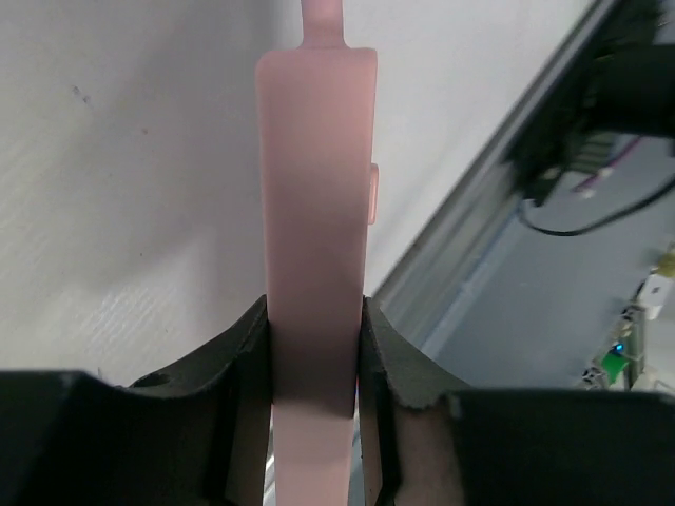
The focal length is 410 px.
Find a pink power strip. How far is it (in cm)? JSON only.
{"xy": [315, 158], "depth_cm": 8.6}
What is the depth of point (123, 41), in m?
0.133
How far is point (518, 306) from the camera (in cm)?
39.4
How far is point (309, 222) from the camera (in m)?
0.094
